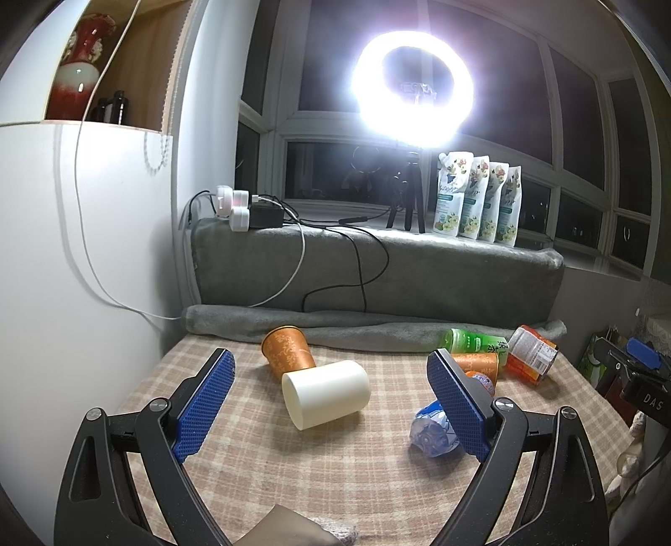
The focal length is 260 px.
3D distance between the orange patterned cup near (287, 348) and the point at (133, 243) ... 318 mm
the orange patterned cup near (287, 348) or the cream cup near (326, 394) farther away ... The orange patterned cup
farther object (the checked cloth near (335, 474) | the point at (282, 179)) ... The point at (282, 179)
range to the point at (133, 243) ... 344 mm
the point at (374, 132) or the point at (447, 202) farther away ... The point at (374, 132)
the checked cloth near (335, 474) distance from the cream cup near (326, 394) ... 96 mm
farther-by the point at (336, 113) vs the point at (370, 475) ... 789 mm
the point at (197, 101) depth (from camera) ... 422 mm
